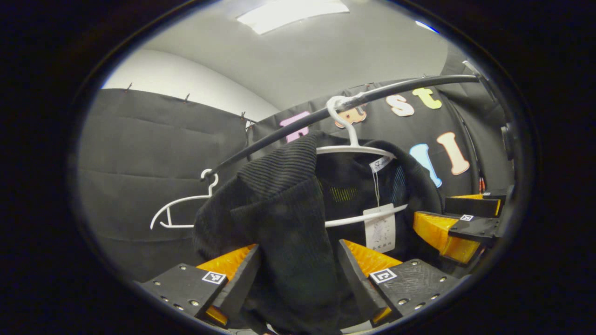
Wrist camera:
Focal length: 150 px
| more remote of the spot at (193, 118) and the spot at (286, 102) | the spot at (286, 102) |
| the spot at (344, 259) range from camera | 10.6 centimetres |
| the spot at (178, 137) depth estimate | 76.3 centimetres |
